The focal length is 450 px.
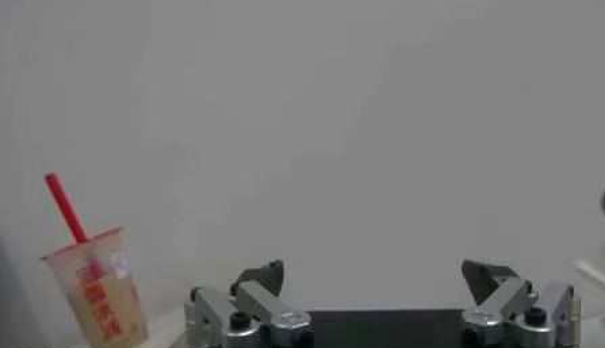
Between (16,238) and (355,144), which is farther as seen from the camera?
(16,238)

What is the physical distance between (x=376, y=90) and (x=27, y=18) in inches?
19.74

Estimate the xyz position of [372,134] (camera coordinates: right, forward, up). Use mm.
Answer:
(98, 606, 54)

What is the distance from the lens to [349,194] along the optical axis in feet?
2.040

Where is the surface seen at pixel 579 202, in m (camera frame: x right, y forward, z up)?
(0.382, 0.572, -0.039)

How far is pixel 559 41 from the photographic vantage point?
55.0cm

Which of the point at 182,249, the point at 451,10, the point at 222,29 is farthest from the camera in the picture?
the point at 182,249

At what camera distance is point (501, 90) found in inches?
22.44

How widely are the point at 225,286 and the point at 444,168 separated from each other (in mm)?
357

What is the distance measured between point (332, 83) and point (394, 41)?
0.101 meters

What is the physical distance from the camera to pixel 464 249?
0.606m

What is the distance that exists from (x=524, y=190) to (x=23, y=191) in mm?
722

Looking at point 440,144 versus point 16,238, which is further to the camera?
point 16,238

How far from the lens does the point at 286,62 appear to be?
24.14 inches

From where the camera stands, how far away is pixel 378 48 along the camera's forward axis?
0.590 m

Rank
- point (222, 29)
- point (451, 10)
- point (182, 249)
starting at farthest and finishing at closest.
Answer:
point (182, 249), point (222, 29), point (451, 10)

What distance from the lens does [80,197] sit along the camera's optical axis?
0.685 m

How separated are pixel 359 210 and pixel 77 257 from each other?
0.349 m

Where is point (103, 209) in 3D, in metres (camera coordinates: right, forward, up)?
(-0.287, 0.682, -0.051)

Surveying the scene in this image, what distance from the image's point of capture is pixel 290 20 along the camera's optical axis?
1.984 feet

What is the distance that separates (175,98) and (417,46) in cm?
34.4

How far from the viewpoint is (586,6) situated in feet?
1.766

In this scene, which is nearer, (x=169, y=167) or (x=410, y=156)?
(x=410, y=156)
